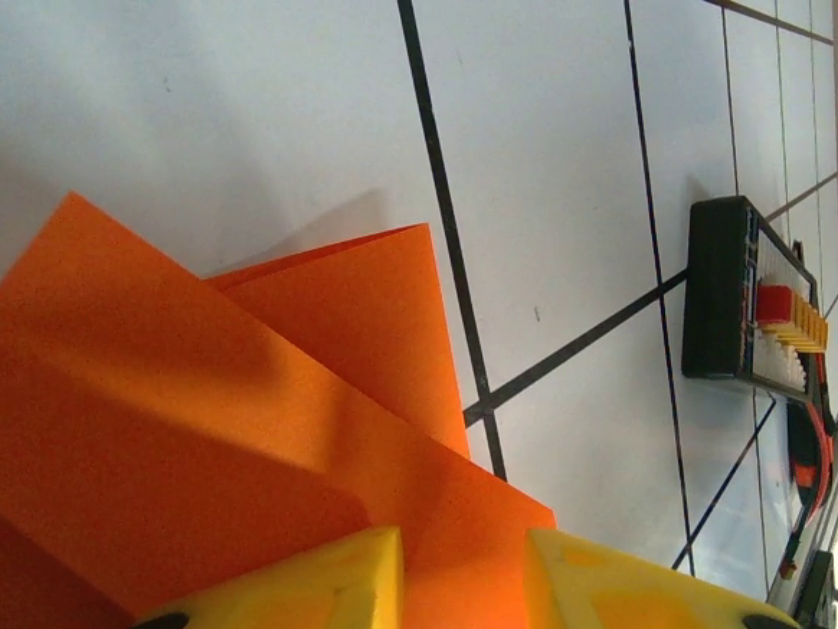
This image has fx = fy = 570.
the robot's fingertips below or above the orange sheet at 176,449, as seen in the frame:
Below.
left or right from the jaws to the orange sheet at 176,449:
Left.
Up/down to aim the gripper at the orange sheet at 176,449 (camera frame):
Up.
